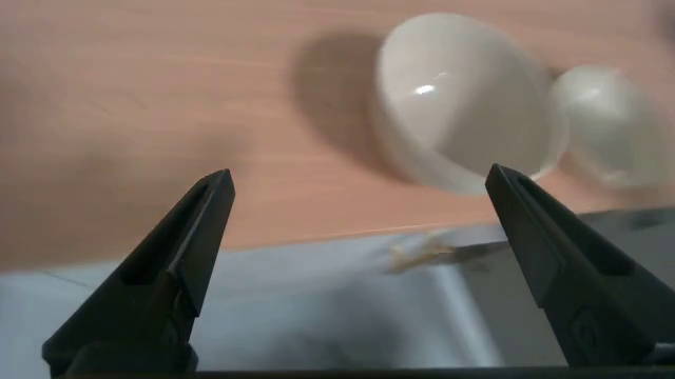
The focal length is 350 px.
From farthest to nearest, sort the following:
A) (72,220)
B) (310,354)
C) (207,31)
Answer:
(310,354) → (207,31) → (72,220)

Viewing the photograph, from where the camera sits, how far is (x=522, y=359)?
0.794 meters

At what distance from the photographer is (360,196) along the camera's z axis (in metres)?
0.213

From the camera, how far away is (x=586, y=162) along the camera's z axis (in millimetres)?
299

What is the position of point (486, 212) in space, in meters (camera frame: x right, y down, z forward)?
(0.109, 0.014, 0.244)

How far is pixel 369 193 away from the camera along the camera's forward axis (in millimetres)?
217

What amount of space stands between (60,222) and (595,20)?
1.934ft

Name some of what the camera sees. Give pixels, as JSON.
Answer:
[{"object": "bowl", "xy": [463, 100]}]

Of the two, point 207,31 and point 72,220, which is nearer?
point 72,220

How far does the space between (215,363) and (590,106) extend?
87.5 centimetres

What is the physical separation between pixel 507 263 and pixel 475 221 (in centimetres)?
64.9

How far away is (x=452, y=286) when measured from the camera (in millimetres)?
1056

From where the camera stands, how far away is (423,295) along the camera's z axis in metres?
1.022

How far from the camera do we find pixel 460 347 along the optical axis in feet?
3.260

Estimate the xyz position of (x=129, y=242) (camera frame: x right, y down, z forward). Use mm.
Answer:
(-97, 24, 162)

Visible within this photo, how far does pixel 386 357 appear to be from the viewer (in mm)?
933

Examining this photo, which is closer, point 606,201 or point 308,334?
point 606,201

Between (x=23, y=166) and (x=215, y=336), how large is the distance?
780 millimetres
